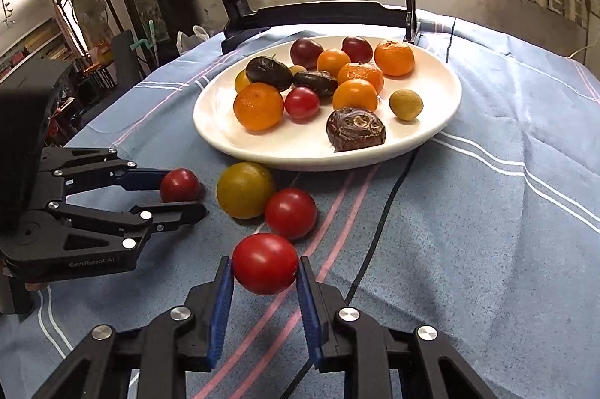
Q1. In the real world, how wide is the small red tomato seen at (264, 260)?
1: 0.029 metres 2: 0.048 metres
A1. 1

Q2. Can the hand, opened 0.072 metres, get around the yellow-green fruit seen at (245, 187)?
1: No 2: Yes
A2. 2

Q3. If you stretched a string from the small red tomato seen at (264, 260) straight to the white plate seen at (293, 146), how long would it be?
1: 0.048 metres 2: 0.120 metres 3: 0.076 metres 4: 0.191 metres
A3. 2

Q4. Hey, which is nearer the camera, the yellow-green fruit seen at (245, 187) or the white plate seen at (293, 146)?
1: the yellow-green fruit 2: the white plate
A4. 1

